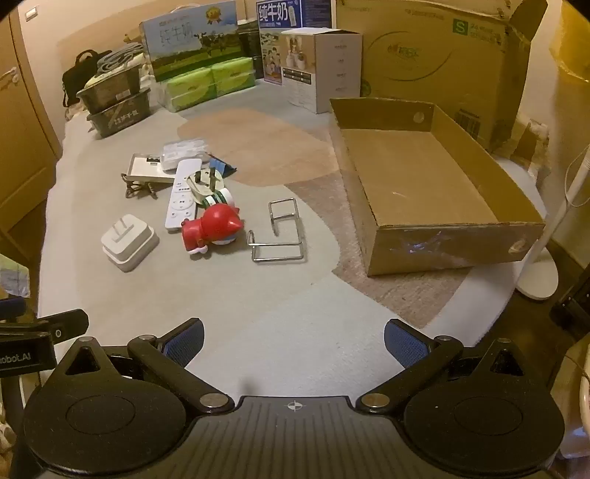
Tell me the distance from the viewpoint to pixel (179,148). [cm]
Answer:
About 40.9cm from the camera.
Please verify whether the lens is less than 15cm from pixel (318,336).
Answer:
no
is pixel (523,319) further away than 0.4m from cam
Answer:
yes
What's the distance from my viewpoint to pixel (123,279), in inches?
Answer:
It's about 11.0in away.
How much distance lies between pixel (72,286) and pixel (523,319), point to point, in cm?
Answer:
Just about 114.6cm.
